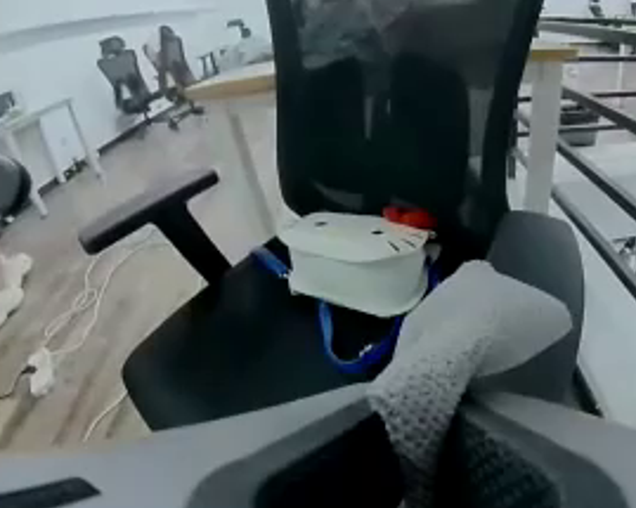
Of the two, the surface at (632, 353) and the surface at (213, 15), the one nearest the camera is the surface at (632, 353).
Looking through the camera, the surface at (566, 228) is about 11 inches away.
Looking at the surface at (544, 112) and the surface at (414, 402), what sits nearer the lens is the surface at (414, 402).
